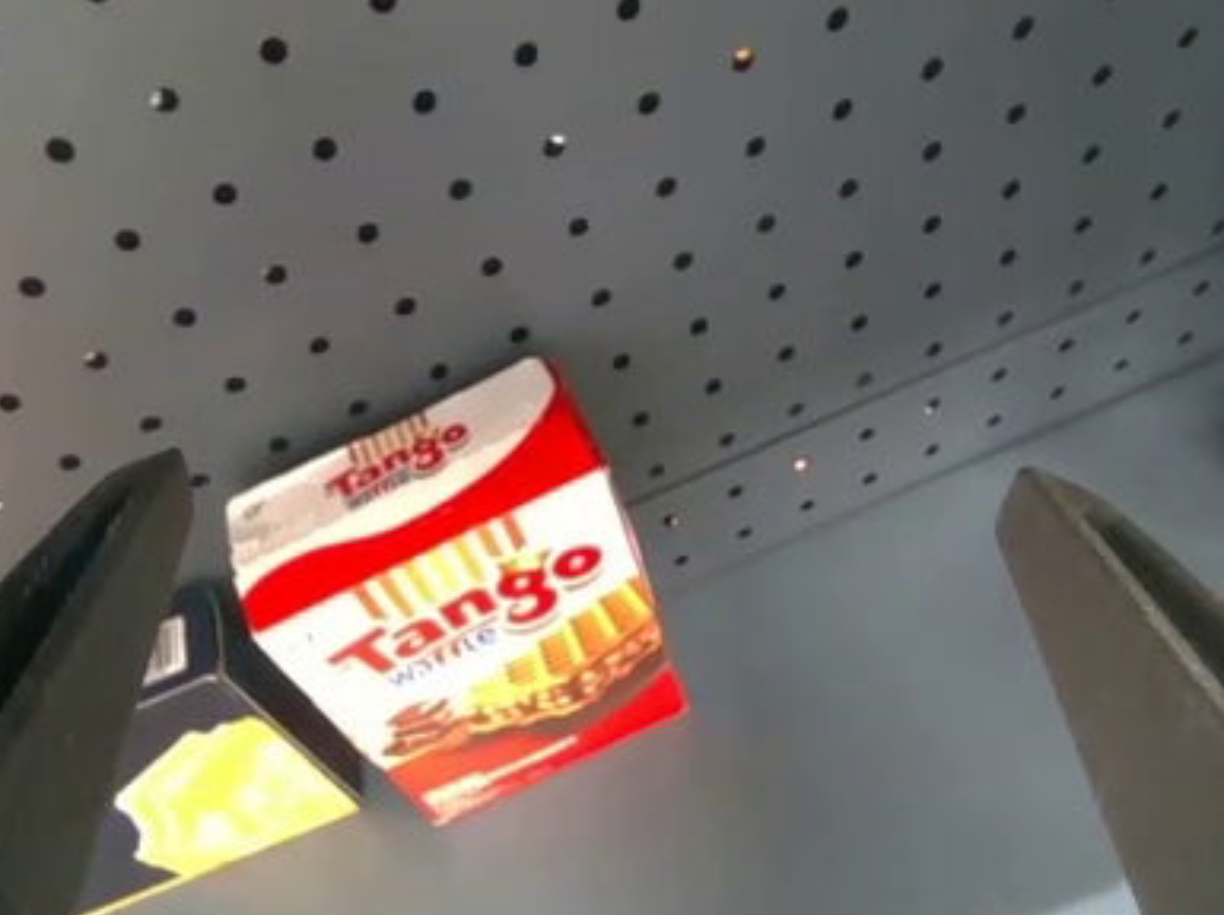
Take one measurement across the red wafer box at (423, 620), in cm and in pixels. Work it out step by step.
Physical size ≈ 9.8 cm
Edges: (297, 681), (628, 524)
Size in pixels = sqrt((628 - 297)^2 + (681 - 524)^2) = 366 px
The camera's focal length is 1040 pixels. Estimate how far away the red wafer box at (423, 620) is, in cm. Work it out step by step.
Distance = focal length * physical size / size in pixels = 1040 * 9.8 / 366 = 27.8 cm
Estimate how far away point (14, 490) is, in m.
0.278
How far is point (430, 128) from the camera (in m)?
0.236
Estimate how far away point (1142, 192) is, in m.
0.308
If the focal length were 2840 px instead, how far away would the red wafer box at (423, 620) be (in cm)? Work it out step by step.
Distance = focal length * physical size / size in pixels = 2840 * 9.8 / 366 = 76.0 cm
